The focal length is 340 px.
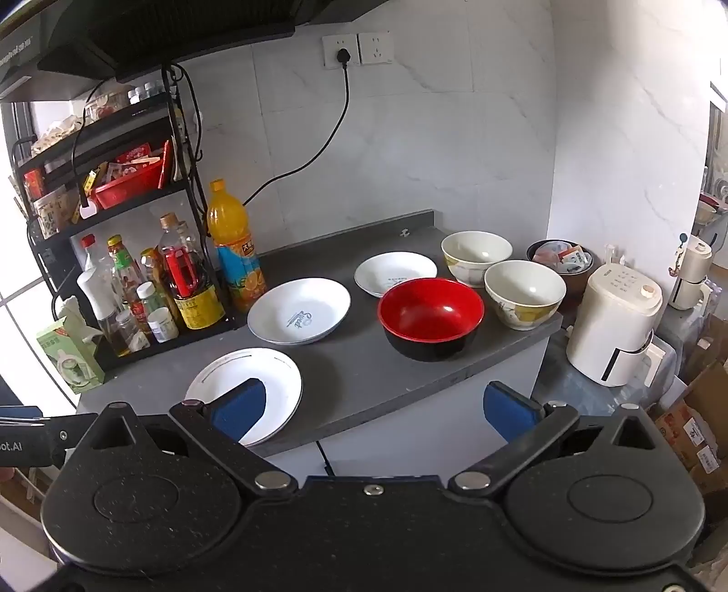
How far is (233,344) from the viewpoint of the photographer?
0.615 m

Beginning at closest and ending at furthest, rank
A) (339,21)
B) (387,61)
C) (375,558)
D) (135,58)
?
(375,558) < (135,58) < (339,21) < (387,61)

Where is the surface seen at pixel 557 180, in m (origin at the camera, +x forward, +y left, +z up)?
(1.071, -0.683, 0.453)

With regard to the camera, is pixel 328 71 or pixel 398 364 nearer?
pixel 398 364

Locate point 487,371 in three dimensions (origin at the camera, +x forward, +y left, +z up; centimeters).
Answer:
(56.3, -19.9, -12.5)

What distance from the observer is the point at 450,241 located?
72.7 centimetres

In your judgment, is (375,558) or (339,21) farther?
(339,21)

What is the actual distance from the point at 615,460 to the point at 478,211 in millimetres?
1065

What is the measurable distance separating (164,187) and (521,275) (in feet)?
2.274

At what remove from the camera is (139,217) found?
0.637 metres

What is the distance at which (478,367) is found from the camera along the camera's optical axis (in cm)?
53.6

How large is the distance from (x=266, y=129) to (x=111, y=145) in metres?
0.372

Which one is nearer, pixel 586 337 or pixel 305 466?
pixel 305 466

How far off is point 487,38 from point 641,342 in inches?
36.22

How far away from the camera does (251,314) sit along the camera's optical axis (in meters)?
0.632

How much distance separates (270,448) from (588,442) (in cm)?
45.5

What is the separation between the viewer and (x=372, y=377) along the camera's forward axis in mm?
523

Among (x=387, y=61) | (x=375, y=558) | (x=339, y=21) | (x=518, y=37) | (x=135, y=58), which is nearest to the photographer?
(x=375, y=558)

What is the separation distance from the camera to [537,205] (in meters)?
1.121

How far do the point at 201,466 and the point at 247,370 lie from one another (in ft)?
1.713

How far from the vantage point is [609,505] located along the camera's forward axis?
0.041m

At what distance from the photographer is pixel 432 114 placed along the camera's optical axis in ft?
2.623

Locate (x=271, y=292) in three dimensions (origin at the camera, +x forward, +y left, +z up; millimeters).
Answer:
(689, 218, 19)
